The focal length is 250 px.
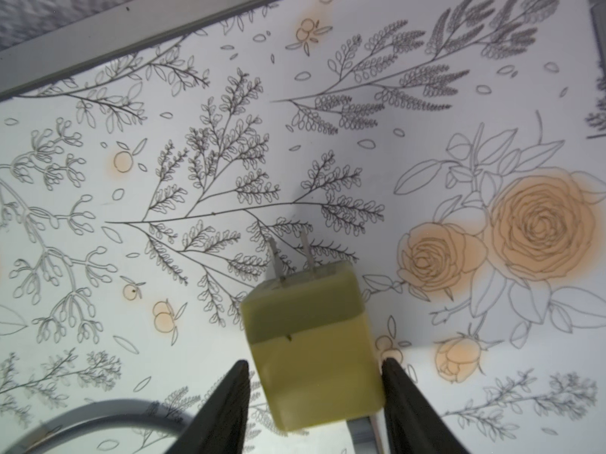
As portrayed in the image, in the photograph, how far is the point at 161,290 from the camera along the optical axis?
11.7 cm

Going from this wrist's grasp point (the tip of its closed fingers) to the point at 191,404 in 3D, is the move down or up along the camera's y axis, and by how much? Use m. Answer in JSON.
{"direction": "down", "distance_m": 0.024}

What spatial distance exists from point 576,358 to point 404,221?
8.3 cm

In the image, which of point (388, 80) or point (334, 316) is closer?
point (334, 316)

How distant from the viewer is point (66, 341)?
125mm

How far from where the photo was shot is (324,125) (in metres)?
0.105

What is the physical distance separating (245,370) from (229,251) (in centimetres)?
4.5

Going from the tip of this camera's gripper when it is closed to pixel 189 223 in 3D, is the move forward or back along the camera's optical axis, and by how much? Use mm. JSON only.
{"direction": "forward", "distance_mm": 20}

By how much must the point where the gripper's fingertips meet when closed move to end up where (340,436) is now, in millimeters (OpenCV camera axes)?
(12, 32, 13)

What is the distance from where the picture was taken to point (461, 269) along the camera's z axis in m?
0.099

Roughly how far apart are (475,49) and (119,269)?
0.174 meters

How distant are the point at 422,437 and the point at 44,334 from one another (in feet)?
0.547

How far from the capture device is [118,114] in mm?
118

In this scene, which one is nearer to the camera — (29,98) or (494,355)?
(494,355)

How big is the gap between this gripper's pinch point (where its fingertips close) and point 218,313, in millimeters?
48

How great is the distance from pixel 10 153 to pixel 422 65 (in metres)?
0.189

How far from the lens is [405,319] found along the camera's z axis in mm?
102

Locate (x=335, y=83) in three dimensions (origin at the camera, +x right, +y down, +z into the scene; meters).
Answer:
(0.013, -0.055, 0.104)

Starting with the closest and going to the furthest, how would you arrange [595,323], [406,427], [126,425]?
[406,427], [595,323], [126,425]

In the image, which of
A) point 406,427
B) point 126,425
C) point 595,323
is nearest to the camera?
point 406,427

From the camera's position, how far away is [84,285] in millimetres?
123

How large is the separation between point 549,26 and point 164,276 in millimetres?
182

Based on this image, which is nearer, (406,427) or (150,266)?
(406,427)

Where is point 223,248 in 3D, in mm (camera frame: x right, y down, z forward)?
(-35, 9, 113)

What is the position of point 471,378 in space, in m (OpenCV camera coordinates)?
(0.068, 0.057, 0.100)

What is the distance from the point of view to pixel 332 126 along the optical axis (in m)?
0.105

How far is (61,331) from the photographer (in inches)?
4.93
